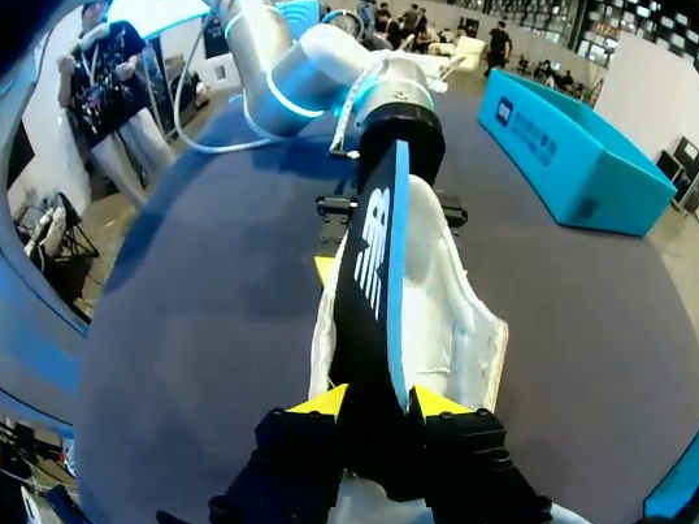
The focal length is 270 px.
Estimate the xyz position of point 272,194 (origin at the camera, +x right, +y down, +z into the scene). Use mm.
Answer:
(-102, -89, 341)

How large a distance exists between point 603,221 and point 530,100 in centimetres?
23.6

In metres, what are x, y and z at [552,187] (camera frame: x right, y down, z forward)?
(0.296, -0.119, 0.314)

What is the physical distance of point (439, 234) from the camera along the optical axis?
0.559 feet

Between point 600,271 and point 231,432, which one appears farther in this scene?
point 600,271

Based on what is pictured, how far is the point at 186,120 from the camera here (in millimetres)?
2672

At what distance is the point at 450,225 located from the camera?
229mm

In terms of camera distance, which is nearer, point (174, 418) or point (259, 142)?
point (174, 418)

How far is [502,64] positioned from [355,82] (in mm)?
6911

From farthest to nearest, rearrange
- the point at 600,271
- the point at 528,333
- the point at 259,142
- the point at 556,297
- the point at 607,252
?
1. the point at 259,142
2. the point at 607,252
3. the point at 600,271
4. the point at 556,297
5. the point at 528,333

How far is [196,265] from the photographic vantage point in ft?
0.892

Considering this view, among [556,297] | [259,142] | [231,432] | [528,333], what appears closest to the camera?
[231,432]

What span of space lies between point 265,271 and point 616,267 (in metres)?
0.481

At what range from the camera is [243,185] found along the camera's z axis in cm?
36.0

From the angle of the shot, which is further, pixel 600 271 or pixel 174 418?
pixel 600 271

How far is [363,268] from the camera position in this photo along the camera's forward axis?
0.404 feet

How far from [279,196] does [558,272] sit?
359 millimetres

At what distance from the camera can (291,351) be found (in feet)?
0.700

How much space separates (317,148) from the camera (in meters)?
0.415

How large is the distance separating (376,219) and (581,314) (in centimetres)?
27.5

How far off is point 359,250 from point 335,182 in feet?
0.806

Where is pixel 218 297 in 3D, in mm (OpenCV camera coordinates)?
(-129, 32, 246)

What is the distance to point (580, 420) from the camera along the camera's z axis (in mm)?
151
